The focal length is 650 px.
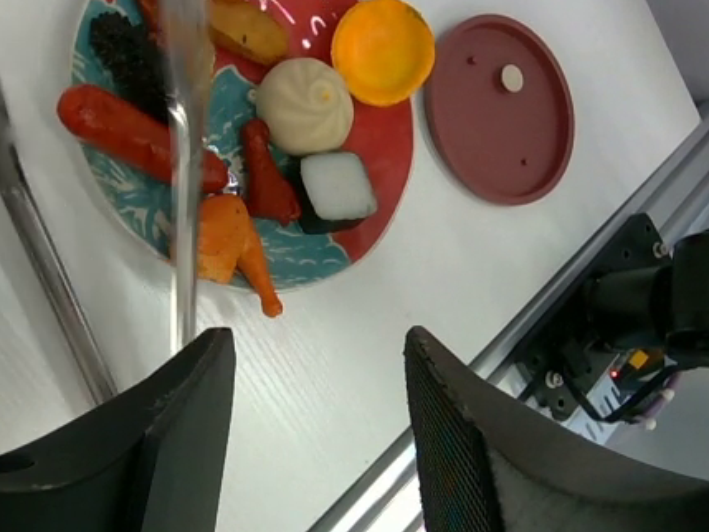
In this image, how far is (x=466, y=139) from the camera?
47.8 cm

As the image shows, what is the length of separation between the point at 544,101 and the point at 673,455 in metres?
0.324

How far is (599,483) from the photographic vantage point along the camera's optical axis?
0.066 meters

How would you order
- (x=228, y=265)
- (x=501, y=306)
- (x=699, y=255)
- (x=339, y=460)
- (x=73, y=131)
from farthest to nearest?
1. (x=501, y=306)
2. (x=699, y=255)
3. (x=339, y=460)
4. (x=228, y=265)
5. (x=73, y=131)

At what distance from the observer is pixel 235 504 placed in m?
0.363

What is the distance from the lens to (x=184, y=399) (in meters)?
0.099

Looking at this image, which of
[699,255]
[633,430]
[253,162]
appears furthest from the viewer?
[633,430]

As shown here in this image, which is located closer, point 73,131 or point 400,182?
point 73,131

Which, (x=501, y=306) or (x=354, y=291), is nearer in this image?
(x=354, y=291)

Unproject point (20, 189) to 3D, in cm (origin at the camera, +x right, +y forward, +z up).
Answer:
(-16.9, 31.5, 3.9)

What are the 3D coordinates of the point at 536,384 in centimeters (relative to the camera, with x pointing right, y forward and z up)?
(13.3, 48.4, -8.7)

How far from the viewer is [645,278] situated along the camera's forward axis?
0.477 metres

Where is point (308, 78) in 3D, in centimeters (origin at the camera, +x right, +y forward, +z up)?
(-2.7, 36.4, 10.6)

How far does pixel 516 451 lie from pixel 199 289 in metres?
0.302

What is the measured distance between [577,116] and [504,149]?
9.8cm

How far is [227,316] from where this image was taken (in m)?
0.370

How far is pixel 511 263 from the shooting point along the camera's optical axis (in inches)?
19.53

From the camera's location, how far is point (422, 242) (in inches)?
17.80

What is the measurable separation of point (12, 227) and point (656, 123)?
21.79 inches

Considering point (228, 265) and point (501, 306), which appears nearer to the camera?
point (228, 265)

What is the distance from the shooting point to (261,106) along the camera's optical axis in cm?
36.4

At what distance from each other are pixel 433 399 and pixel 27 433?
0.882 feet

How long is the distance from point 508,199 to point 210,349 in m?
0.394
